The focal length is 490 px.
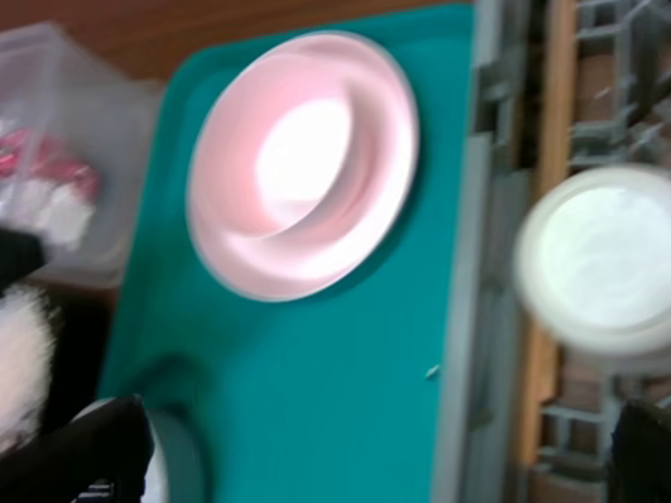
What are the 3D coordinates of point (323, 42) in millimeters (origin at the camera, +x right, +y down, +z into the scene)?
(-8, -147, 343)

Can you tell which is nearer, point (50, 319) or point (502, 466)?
point (502, 466)

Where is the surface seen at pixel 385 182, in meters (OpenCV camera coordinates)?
(0.032, -0.044, 0.311)

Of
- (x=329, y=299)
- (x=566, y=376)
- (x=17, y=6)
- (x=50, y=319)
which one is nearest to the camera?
(x=566, y=376)

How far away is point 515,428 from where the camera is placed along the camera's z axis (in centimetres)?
20.7

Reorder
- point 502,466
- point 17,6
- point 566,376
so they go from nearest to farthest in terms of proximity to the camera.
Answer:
point 502,466 < point 566,376 < point 17,6

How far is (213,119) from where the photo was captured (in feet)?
1.119

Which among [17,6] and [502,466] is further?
[17,6]

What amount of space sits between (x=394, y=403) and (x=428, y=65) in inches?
8.50

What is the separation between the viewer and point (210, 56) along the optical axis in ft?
1.367

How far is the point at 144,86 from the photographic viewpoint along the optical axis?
458mm

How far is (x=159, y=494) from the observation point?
0.314 m

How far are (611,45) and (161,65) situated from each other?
0.398m

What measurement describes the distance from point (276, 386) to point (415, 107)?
20.8 centimetres

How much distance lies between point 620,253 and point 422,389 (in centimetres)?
16.6

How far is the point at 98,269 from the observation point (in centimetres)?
45.9

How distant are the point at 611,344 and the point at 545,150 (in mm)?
132

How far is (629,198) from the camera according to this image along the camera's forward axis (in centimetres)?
13.5

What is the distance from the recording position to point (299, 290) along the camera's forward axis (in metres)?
0.321

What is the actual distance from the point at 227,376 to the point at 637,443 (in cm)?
31.0

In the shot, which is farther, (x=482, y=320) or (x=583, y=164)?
(x=583, y=164)

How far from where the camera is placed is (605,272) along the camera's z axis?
13.7 cm

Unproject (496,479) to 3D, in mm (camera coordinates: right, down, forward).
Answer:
(66, 93, 194)
